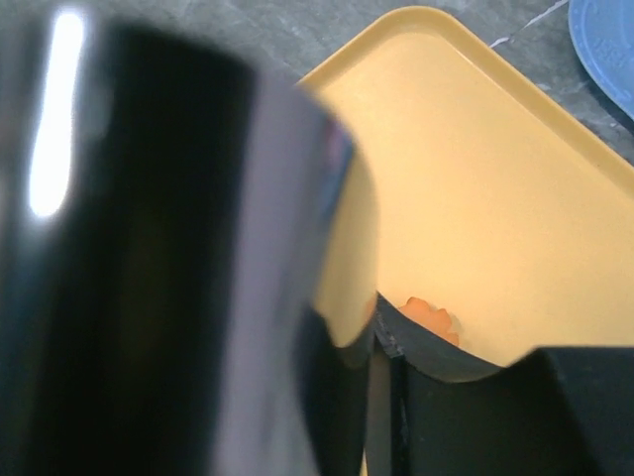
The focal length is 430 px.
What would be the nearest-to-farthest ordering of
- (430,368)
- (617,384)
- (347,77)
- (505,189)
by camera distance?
(617,384) → (430,368) → (505,189) → (347,77)

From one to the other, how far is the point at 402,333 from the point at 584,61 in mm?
237

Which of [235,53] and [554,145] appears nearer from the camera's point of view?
[554,145]

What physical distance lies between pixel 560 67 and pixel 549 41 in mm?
20

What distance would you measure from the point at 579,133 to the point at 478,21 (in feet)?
0.327

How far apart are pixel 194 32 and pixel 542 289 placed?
0.918 feet

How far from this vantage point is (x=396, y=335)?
0.093m

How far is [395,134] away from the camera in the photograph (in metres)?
0.265

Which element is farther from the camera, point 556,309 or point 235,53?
point 235,53

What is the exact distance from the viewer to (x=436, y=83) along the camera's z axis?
27.2cm

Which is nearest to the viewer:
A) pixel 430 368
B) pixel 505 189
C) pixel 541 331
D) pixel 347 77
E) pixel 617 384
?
pixel 617 384

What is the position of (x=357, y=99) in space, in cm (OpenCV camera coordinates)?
(2.5, -8.8, 27.3)

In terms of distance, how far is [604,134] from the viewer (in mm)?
258

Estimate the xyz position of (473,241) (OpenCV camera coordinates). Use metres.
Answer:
(0.088, 0.002, 0.246)

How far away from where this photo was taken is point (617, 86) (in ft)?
0.822

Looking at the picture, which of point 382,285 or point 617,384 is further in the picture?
point 382,285

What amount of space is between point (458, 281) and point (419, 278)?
0.021 m

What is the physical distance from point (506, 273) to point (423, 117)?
10.5 cm

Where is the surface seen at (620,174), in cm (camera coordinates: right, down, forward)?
(17.0, -3.6, 24.4)

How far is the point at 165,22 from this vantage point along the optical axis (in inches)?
12.01

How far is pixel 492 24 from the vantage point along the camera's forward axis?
0.283 meters

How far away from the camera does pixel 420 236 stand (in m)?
0.249

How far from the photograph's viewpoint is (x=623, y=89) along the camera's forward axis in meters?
0.251
